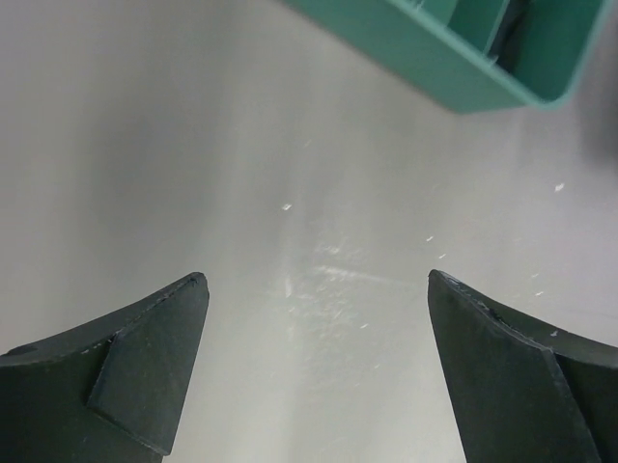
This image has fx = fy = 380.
gap between jaw tips and the green tray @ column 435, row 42? Use m. Roughly is fine. Roughly 0.16 m.
